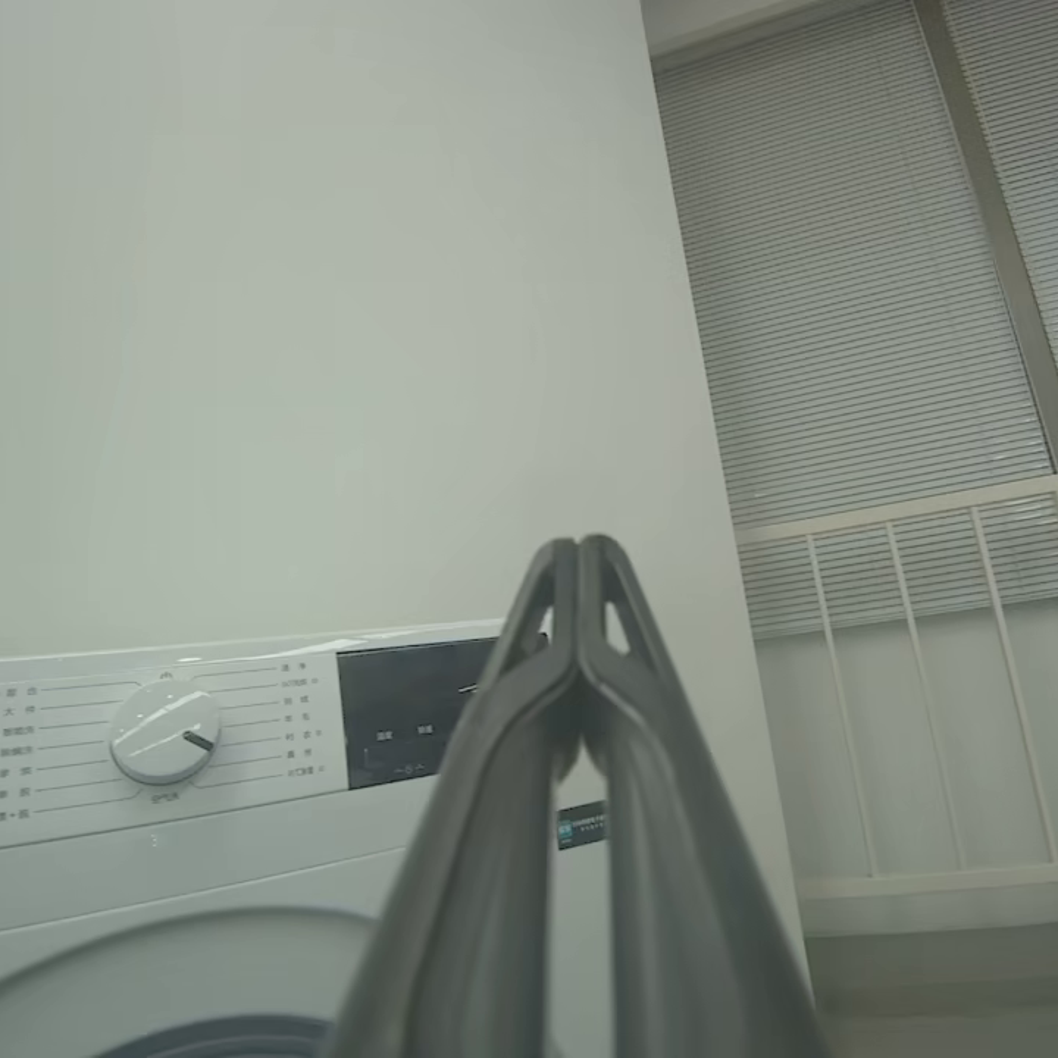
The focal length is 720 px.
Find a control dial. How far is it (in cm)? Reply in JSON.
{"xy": [163, 732], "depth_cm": 39.8}
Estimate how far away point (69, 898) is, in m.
0.367
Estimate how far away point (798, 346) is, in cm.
196.3
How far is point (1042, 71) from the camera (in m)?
1.841
